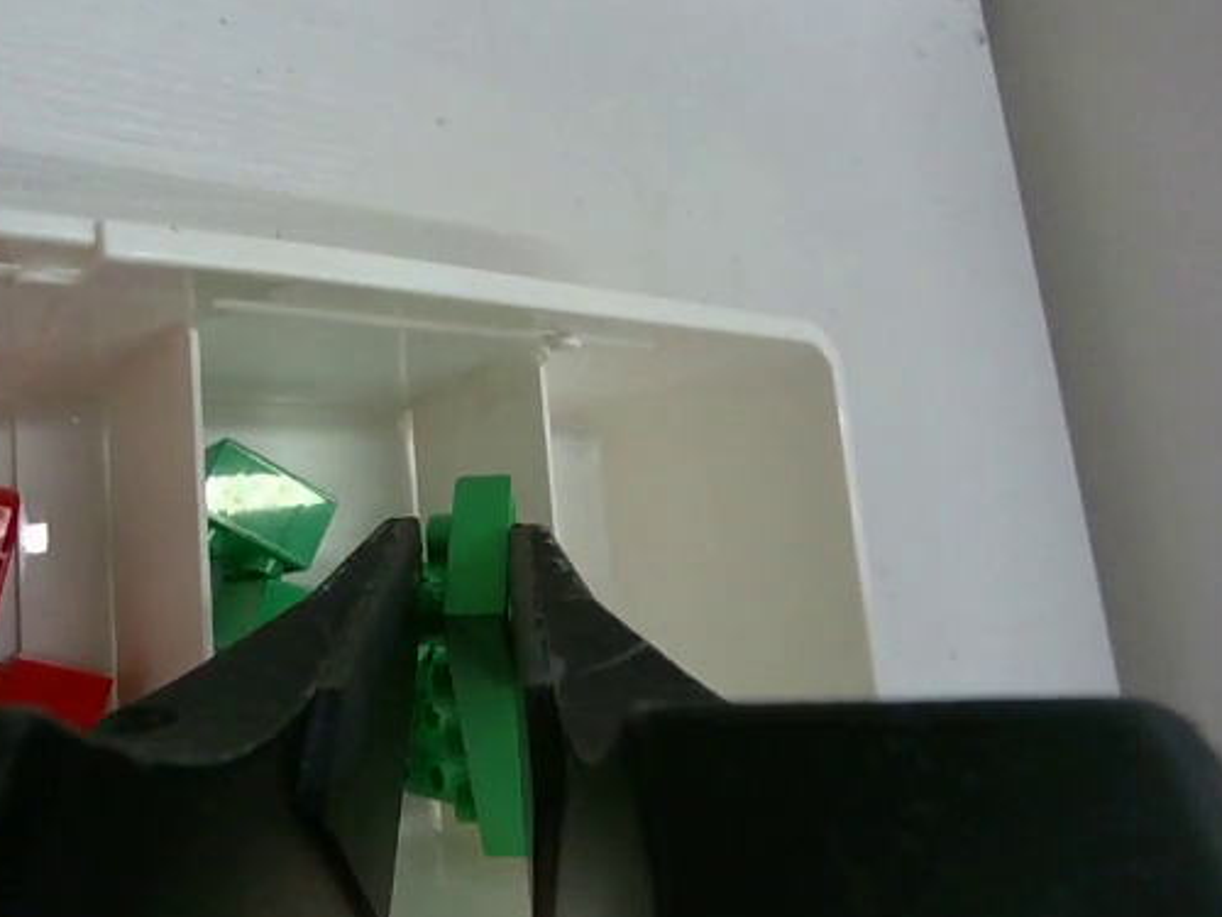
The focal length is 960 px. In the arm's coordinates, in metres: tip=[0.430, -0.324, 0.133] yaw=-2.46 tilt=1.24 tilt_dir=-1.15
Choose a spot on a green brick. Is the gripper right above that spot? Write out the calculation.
Green brick: pixel (482, 659)
Going straight down, the gripper lands at: (264, 591)
Error right in the picture ~ -0.005 m, ignoring height (the point only appears right of the landing spot because of the viewpoint)
Error up in the picture ~ -0.018 m
Picture right, in the arm's axes = (cos(yaw), sin(yaw)) = (cos(-2.46), sin(-2.46)) = (-0.777, -0.630)
Picture up, in the arm's axes = (-sin(yaw), cos(yaw)) = (0.630, -0.777)
Move = error right * picture right + error up * picture up = -0.005 * (-0.777, -0.630) + (-0.018) * (0.630, -0.777) = (-0.007, 0.017) m
Target = tip + move = (0.430, -0.324) + (-0.007, 0.017) = (0.423, -0.307) m
Length of the move = sqrt((-0.007)**2 + 0.017**2) = 0.018 m
Lined up (within 0.02 m)? 0.018 < 0.02, so yes
